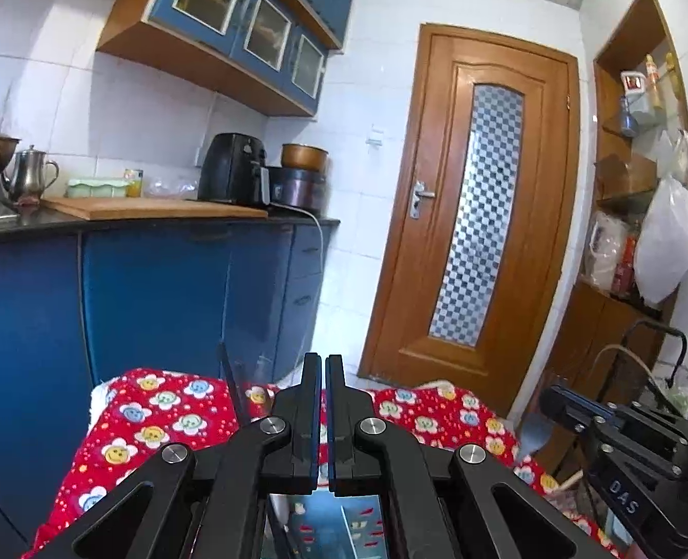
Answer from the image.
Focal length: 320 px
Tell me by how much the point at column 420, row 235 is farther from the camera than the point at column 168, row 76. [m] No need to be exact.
Roughly 0.5 m
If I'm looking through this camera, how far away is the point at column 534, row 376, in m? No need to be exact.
Roughly 1.3 m
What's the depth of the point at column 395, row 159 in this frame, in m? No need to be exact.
Roughly 1.4 m
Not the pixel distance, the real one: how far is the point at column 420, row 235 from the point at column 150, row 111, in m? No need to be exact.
Roughly 1.3 m
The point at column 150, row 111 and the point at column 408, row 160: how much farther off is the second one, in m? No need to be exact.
Roughly 0.5 m
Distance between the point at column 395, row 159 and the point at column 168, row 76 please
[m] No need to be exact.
Roughly 1.1 m
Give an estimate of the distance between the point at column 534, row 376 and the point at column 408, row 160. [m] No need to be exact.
Roughly 1.2 m
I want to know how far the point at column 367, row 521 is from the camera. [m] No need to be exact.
Roughly 0.2 m
